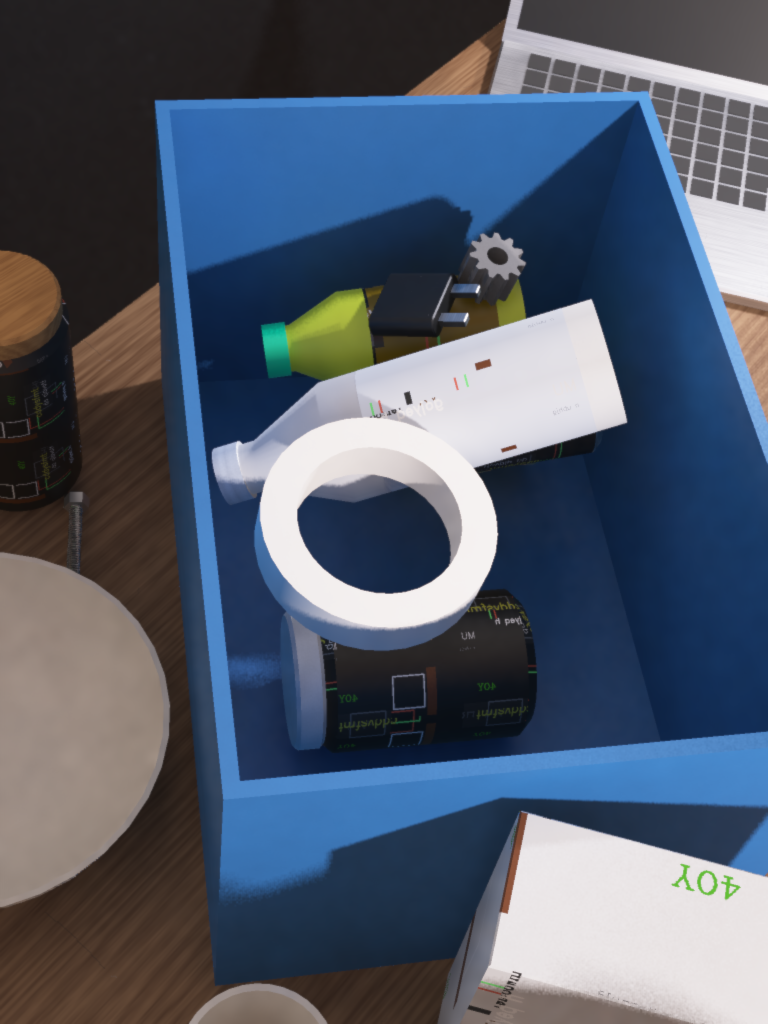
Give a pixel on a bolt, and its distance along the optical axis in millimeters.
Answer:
(76, 512), 877 millimeters

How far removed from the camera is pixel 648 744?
1.948ft

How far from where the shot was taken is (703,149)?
1105 millimetres

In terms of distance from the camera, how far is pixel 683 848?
68.0 centimetres

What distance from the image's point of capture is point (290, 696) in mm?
788

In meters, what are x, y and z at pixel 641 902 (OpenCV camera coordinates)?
(0.097, 0.147, 0.576)

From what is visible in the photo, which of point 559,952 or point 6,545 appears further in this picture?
point 6,545

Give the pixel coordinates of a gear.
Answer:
(491, 267)

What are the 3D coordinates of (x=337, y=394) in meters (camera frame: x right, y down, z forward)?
(-0.023, -0.057, 0.747)

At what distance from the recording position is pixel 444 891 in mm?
680

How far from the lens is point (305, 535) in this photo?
89.3 cm

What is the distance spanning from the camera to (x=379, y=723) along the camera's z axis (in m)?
0.77

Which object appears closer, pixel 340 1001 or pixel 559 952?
pixel 559 952

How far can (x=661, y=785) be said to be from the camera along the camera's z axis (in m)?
0.61

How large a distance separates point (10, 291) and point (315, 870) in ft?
1.12

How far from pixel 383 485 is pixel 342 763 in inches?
6.28

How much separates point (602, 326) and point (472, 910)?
0.36 m

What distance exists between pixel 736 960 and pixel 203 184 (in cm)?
47.7
